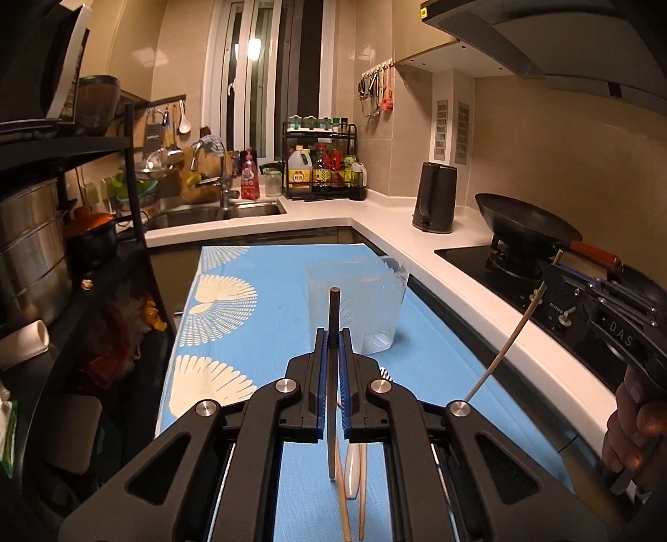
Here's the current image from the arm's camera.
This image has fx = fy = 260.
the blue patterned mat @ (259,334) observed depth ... 444 millimeters
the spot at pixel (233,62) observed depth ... 1052 millimeters
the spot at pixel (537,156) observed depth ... 663 millimeters
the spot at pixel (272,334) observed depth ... 446 millimeters
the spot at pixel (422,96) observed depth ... 936 millimeters
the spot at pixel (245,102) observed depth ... 1200 millimeters
